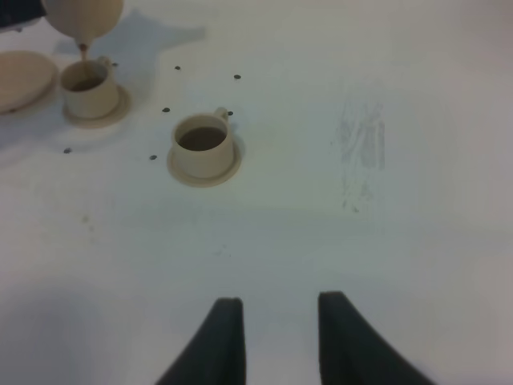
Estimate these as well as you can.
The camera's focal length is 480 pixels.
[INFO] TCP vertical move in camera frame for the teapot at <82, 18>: Up.
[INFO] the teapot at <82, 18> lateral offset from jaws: 0.169 m left.
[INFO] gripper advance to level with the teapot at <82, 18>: 0.402 m.
